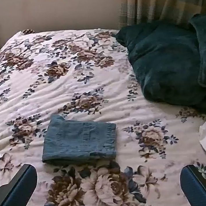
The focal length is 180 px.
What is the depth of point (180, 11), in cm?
139.5
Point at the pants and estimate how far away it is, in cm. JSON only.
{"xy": [80, 140], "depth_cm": 73.5}
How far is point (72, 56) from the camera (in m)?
1.202
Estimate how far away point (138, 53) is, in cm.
104.9
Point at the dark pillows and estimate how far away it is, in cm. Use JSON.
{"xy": [191, 63], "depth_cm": 82.5}
